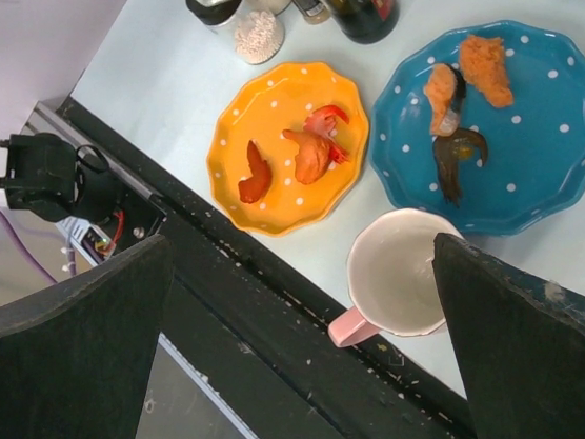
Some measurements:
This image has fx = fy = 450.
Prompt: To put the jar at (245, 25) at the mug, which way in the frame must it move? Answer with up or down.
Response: down

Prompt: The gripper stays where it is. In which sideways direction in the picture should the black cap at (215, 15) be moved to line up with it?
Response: right

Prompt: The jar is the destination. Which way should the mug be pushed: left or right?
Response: left

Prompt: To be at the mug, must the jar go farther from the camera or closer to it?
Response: closer

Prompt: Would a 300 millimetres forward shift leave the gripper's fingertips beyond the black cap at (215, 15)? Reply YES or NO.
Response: NO

